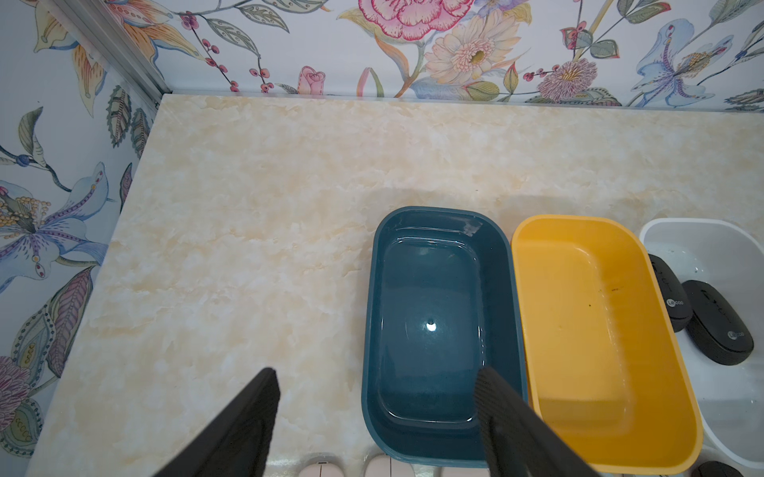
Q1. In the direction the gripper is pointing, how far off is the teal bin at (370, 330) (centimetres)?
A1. 14.4 centimetres.

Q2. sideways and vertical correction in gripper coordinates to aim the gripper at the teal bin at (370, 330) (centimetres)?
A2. Left 0.9 centimetres / down 12.3 centimetres.

